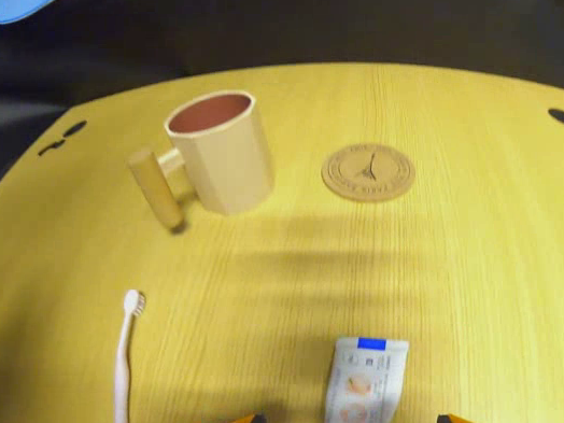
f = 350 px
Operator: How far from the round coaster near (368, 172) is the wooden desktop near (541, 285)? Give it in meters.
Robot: The direct distance between the wooden desktop near (541, 285) and the round coaster near (368, 172) works out to 0.209 m.
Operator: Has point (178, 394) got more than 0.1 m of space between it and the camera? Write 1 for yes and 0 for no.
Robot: 1
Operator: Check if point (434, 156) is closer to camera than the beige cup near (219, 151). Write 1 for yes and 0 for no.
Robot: 0
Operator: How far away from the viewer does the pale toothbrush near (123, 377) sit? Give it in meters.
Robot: The camera's distance to the pale toothbrush near (123, 377) comes out to 0.230 m.
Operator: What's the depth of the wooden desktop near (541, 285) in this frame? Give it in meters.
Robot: Measured from the camera, the wooden desktop near (541, 285) is 0.221 m away.
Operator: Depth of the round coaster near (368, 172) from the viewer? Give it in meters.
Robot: In this image, the depth of the round coaster near (368, 172) is roughly 0.346 m.
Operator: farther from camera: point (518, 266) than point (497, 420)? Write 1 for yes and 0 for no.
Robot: 1
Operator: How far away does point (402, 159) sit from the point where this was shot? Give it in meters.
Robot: Looking through the camera, point (402, 159) is about 0.354 m away.
